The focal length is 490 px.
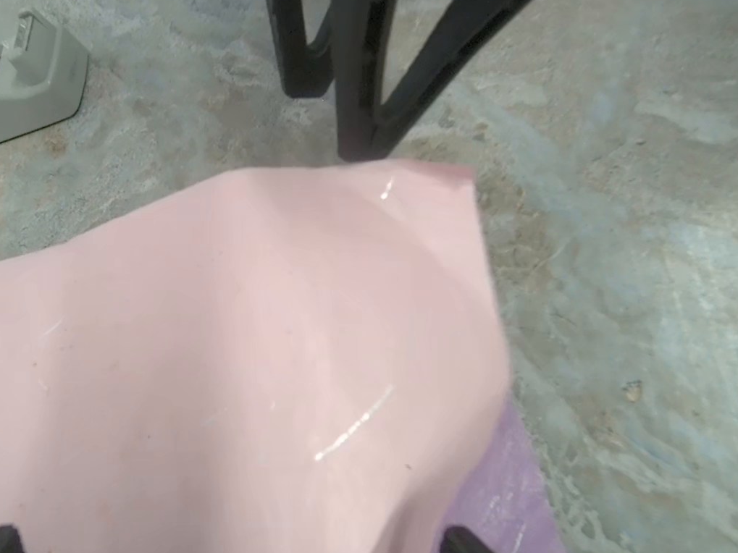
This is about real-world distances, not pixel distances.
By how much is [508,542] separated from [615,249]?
0.099m

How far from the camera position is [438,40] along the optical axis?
5.26 inches

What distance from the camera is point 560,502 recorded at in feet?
0.569

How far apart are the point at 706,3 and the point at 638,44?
0.081ft

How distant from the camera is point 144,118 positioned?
258mm

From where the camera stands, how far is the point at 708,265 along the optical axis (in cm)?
19.1

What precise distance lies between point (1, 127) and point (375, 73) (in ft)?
0.912

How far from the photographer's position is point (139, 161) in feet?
0.814

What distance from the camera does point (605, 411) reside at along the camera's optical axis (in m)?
0.181

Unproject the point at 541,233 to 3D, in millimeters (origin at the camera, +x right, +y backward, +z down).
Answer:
(59, -202, -15)

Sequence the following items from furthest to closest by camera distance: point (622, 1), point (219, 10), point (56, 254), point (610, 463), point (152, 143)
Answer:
point (219, 10)
point (152, 143)
point (622, 1)
point (610, 463)
point (56, 254)

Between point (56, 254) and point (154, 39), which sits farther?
point (154, 39)

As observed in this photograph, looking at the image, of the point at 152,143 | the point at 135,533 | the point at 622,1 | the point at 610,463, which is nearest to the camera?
the point at 135,533

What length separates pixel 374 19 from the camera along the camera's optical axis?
0.358 ft

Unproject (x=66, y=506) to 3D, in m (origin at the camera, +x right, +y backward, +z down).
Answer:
(-0.085, -0.121, 0.061)

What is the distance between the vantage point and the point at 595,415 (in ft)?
0.592

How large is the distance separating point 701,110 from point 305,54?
0.142 m

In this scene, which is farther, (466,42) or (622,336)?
(622,336)

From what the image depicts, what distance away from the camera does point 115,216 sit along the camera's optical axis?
23.9 centimetres

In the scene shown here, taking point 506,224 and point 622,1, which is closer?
point 506,224

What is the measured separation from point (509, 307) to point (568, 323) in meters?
0.018

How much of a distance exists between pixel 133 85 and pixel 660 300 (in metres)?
0.270

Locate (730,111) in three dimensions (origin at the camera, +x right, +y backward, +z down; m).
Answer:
(0.118, -0.207, -0.053)
